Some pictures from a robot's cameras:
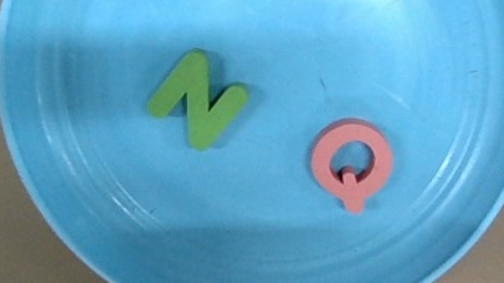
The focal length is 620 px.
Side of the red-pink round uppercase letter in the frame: right.
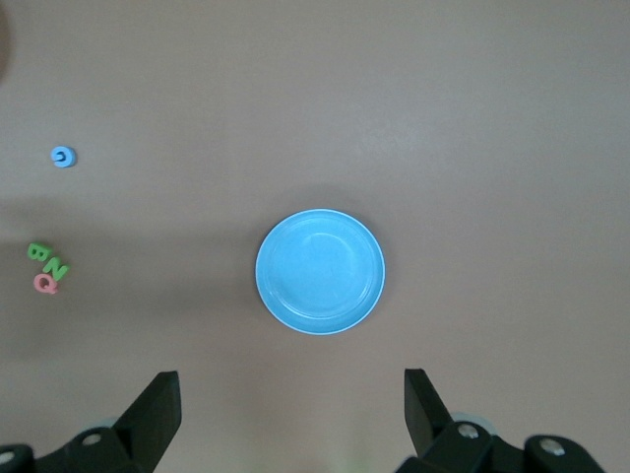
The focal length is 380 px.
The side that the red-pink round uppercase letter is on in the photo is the left.
